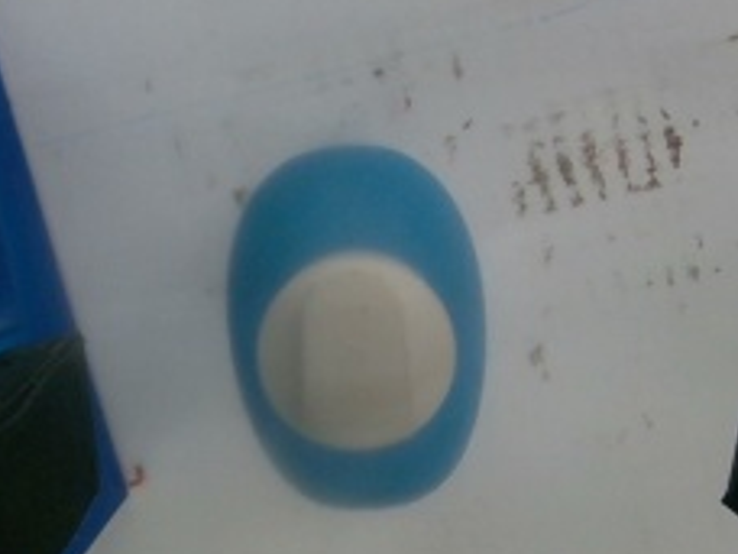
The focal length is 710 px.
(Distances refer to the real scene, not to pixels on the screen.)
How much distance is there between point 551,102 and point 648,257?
3.07 inches

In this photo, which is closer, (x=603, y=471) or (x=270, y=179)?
(x=270, y=179)

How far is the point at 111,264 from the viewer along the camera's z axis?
0.299 m

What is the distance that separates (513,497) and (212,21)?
244 millimetres

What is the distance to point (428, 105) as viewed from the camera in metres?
0.293

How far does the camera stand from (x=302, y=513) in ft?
1.045

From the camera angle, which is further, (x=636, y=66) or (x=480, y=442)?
(x=480, y=442)

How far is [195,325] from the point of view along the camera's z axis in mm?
304

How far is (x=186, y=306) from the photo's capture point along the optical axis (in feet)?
0.993

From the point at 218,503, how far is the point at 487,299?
0.503 feet

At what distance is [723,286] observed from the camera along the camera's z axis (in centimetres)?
30.7

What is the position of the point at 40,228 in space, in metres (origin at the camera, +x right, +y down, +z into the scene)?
(-0.137, -0.020, 0.287)

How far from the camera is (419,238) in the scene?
30.0cm

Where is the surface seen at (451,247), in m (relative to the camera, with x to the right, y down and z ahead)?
(0.035, -0.012, 0.301)

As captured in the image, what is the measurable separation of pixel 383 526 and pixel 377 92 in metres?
0.193

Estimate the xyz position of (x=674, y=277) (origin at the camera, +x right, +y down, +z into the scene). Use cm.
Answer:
(13.1, 0.0, 30.6)

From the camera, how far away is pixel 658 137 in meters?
0.297

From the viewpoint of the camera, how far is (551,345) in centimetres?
30.9

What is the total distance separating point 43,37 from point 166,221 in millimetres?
89

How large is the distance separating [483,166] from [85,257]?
0.569ft

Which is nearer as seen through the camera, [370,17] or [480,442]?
[370,17]
